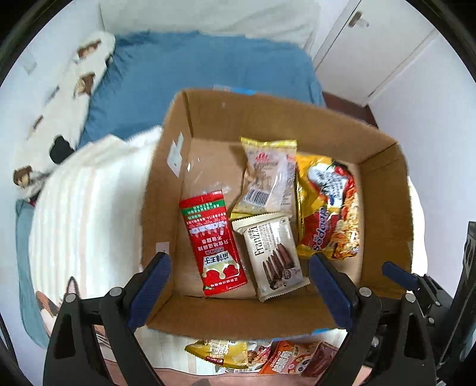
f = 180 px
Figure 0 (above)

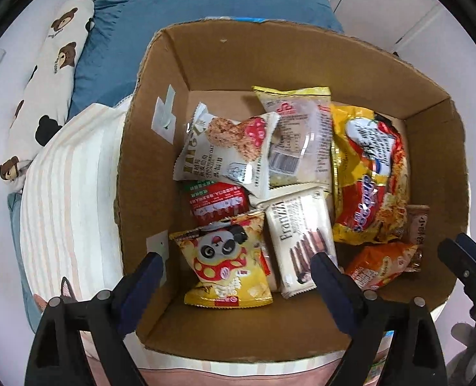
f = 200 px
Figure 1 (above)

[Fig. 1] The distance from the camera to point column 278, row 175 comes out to 0.179 metres.
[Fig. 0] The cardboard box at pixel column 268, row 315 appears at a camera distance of 0.182 metres.
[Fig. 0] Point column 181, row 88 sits 0.671 metres from the camera.
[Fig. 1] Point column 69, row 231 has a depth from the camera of 0.183 metres.
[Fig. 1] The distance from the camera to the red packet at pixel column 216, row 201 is 0.194 metres.
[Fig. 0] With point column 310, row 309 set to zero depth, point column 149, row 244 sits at -0.033 metres.
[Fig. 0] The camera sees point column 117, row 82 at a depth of 0.635 metres.
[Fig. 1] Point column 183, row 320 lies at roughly 0.138 metres from the camera.
